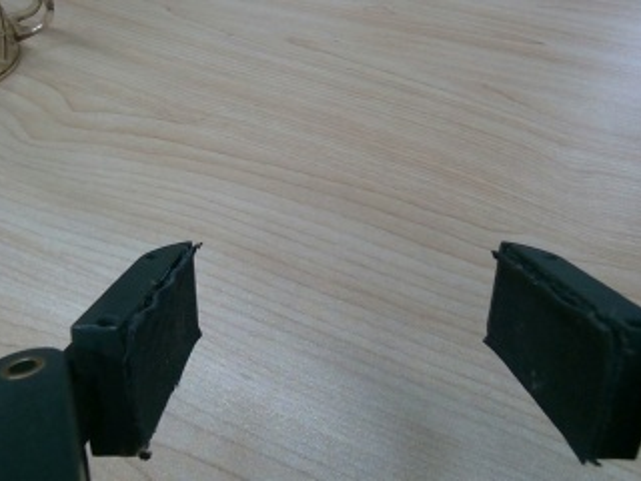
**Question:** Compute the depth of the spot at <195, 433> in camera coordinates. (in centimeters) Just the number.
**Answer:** 13.0

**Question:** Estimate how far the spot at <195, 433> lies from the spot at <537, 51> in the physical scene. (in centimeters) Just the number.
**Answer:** 26.8

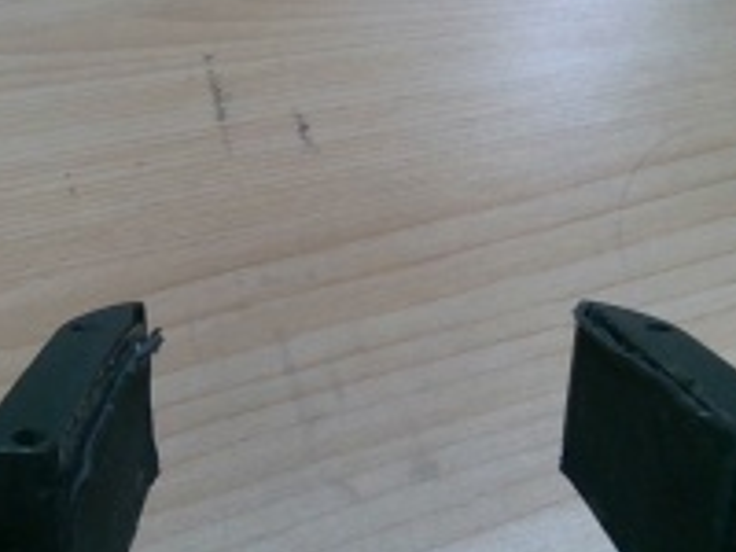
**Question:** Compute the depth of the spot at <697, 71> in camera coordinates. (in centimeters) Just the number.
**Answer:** 23.7

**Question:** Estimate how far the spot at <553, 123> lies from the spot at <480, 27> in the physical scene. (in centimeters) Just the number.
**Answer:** 4.4

